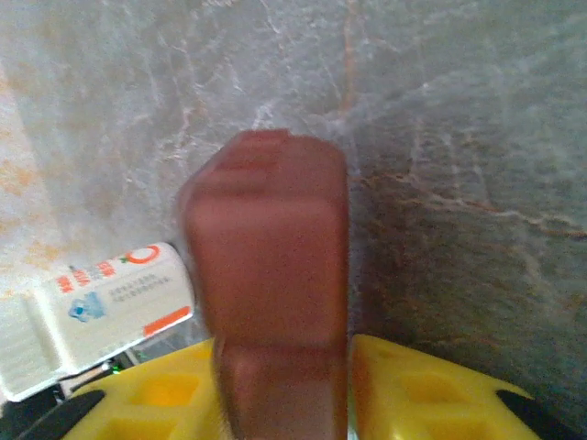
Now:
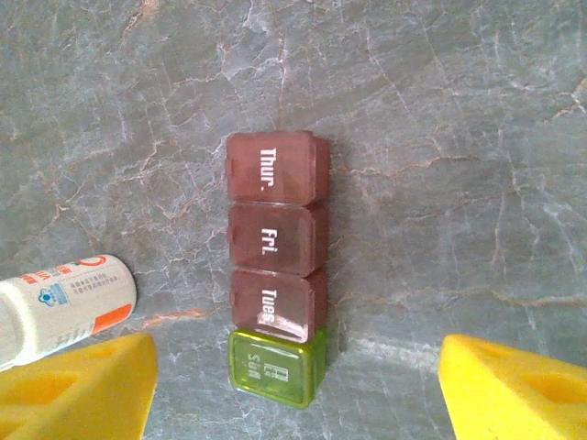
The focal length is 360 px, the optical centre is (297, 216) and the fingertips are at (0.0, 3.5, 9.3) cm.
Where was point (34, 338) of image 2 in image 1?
[69, 358]
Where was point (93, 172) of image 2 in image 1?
[140, 143]
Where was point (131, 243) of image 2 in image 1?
[182, 235]
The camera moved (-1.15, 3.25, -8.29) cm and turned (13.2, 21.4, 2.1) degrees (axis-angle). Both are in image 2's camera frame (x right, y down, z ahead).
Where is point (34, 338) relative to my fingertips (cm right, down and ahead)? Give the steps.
Match in image 1: (69, 358)
Lens distortion: small
Corrected for the turn = (69, 358) rotated by (-13.2, -21.4, -2.1) degrees = (-264, 589)
Shift in x = -264 - 34 = -298 px
Pixels from centre = -264 - 297 = -561 px
Depth = (focal length · move right - pixels from centre · move ahead) / shift = (360 · (-1.15) - (-561) · (-8.29)) / (-298) = (-414 - 4650.69) / (-298) = -5064.69 / (-298) = 17.0 cm
Right of the camera ≈ -12.6 cm
Down from the camera ≈ 5.8 cm
From the fingertips = (right, down, depth) - fingertips = (-12.6, 5.8, 17.0) - (0.0, 3.5, 9.3) = (-12.6, 2.3, 7.7) cm
Between the fingers? no
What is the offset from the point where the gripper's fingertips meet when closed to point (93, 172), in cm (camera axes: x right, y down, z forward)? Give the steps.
Match in image 1: (140, 143)
Lens distortion: small
Corrected for the turn = (140, 143) rotated by (-13.2, -21.4, -2.1) degrees = (-58, 229)
Shift in x = -58 - 93 = -151 px
Pixels from centre = -58 - 297 = -355 px
Depth = (focal length · move right - pixels from centre · move ahead) / shift = (360 · (-1.15) - (-355) · (-8.29)) / (-151) = (-414 - 2942.95) / (-151) = -3356.95 / (-151) = 22.2 cm
Right of the camera = (x - centre x) · depth / focal length = (93 - 297) · 22.2 / 360 = -12.6 cm
Down from the camera = (y - centre y) · depth / focal length = (172 - 216) · 22.2 / 360 = -2.7 cm
From the fingertips = (right, down, depth) - fingertips = (-12.6, -2.7, 22.2) - (0.0, 3.5, 9.3) = (-12.6, -6.2, 12.9) cm
Between the fingers? no
